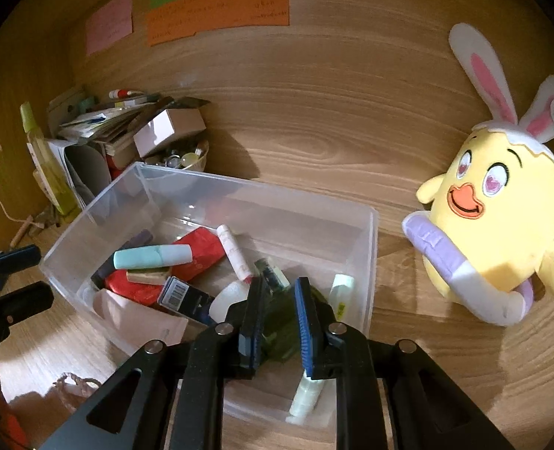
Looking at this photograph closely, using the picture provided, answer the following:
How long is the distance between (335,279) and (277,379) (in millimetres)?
89

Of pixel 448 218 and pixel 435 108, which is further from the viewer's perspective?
pixel 435 108

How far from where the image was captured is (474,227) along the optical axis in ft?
0.418

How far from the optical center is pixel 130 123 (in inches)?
8.40

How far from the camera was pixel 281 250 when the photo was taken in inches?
9.21

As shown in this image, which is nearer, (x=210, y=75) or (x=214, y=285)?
(x=214, y=285)

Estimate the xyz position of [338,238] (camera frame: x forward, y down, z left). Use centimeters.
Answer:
(20.2, 1.2, -5.6)

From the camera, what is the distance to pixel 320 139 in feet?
0.861

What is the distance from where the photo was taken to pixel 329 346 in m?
0.073

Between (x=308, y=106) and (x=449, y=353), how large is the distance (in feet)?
0.988

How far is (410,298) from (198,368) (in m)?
0.208

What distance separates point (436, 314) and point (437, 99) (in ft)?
0.741

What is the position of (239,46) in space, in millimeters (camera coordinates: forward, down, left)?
(205, -208, 44)

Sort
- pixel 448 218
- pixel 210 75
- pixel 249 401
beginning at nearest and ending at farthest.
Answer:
pixel 249 401
pixel 448 218
pixel 210 75

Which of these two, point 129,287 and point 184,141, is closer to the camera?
point 129,287

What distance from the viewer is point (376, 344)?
7.2cm

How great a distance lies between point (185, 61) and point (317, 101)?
0.183 meters

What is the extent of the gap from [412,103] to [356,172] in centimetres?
11.6

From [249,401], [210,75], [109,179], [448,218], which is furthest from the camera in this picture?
[109,179]

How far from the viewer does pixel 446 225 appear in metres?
0.155

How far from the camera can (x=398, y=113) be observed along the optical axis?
0.206 m

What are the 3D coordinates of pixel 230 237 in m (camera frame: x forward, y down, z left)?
(0.221, 0.012, 0.046)

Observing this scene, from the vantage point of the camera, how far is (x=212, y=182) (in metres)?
0.203
